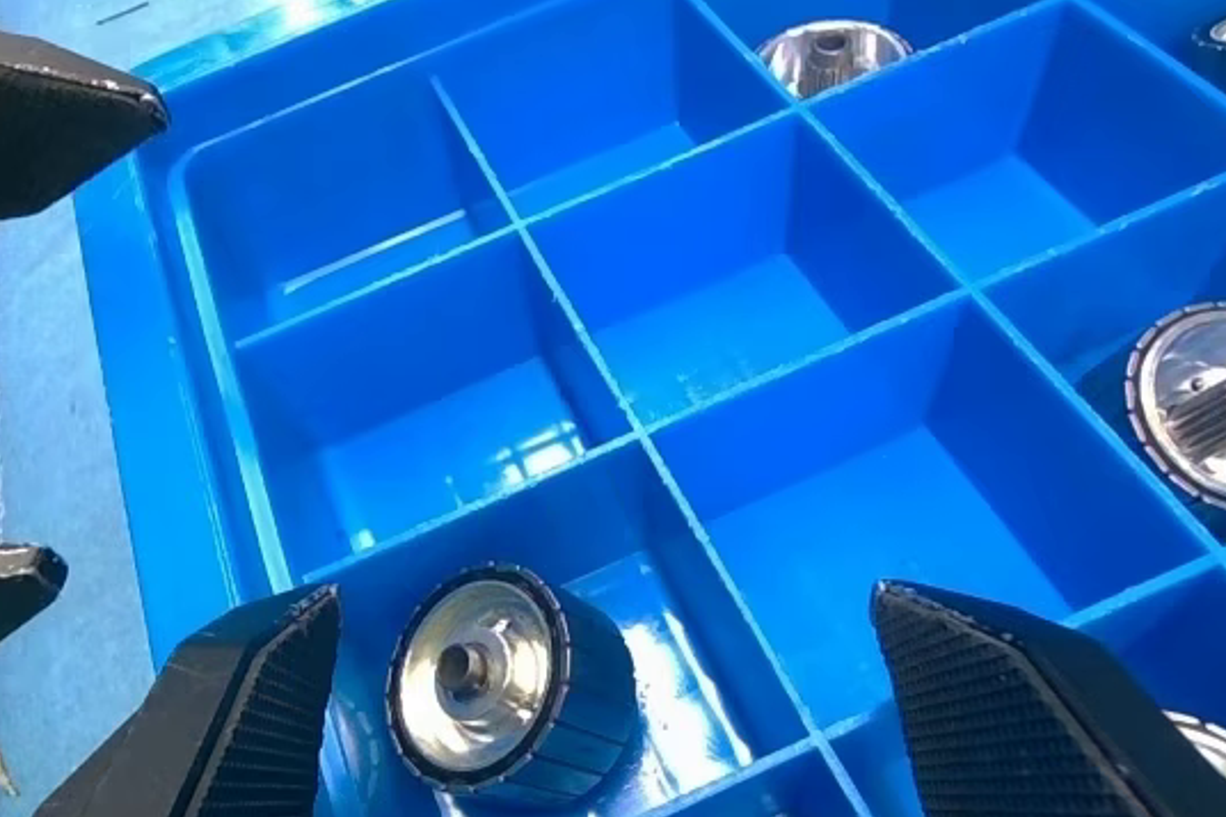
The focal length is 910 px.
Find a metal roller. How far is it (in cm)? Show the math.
Location: (511, 683)
Opposite edges: (391, 663), (635, 706)
Apparent span = √((635 - 391)² + (706 - 663)²) = 248 px
True span ≈ 3.8 cm
Distance = focal length × true span / apparent span = 910 × 3.8 / 248 = 13.9 cm
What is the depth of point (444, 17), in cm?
17.8
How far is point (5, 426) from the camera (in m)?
0.22
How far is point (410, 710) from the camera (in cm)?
13.6
